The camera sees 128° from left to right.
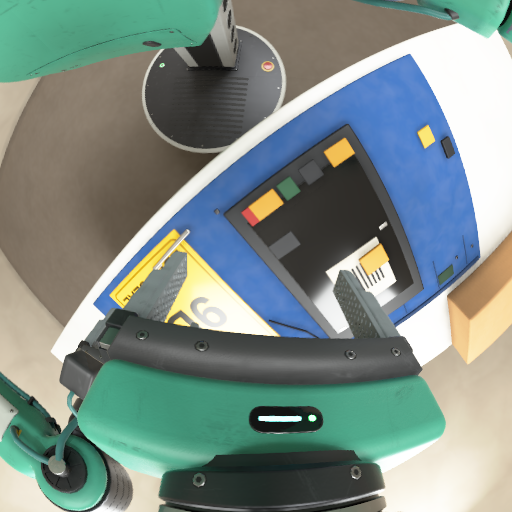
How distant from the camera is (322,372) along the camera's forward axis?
0.063 meters

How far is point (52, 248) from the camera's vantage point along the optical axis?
1.261 meters

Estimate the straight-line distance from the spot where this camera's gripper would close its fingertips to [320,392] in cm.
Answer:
11.3

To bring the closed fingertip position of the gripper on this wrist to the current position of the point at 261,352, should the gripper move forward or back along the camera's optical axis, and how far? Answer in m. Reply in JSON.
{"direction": "back", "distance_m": 0.096}

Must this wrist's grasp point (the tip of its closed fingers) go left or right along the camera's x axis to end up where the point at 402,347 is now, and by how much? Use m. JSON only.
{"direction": "right", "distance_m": 0.053}

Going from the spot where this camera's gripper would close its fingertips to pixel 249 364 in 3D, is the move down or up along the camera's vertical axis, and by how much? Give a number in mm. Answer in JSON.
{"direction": "down", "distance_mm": 20}

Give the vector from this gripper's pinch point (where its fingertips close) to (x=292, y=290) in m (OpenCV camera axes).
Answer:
(0.073, 0.062, 0.321)

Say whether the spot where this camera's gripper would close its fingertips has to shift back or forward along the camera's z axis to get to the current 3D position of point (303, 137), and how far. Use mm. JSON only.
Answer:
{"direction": "forward", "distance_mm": 197}

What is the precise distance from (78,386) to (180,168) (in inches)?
45.19

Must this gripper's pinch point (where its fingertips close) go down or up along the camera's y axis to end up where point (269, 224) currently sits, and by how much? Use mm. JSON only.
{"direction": "up", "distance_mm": 70}

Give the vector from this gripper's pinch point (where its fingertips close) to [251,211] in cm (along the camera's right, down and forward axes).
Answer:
(-1.4, -9.2, 24.1)

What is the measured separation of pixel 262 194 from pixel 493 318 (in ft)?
2.571

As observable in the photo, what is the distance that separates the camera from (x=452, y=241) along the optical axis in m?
0.442

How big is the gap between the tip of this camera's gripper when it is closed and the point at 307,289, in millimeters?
339

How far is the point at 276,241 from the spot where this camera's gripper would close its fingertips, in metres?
0.273

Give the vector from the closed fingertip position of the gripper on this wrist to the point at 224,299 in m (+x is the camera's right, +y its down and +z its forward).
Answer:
(-0.076, 0.085, 0.338)

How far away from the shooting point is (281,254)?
0.444m

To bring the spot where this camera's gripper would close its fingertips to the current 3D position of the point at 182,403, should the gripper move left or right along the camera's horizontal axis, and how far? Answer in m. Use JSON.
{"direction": "left", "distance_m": 0.024}

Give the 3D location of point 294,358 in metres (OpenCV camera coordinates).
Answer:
(0.012, 0.033, 0.068)

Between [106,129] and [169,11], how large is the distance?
125.2 cm
